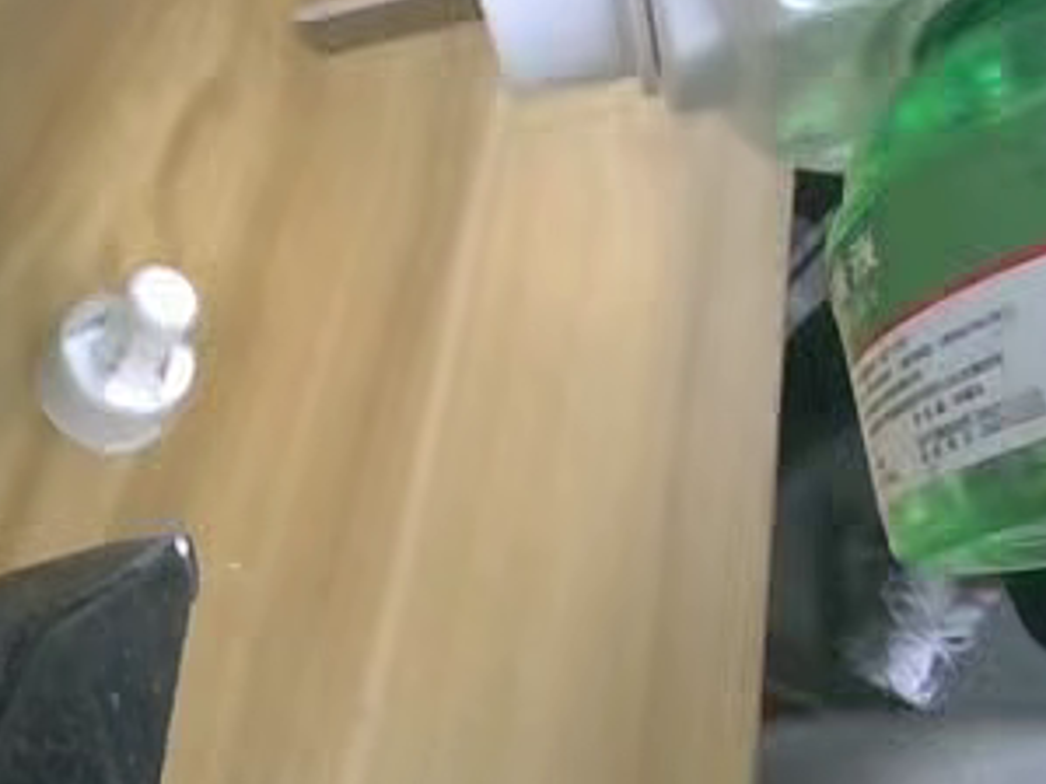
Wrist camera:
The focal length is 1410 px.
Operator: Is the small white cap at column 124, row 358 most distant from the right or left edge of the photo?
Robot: Right
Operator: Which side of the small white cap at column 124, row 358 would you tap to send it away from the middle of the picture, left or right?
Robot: Right
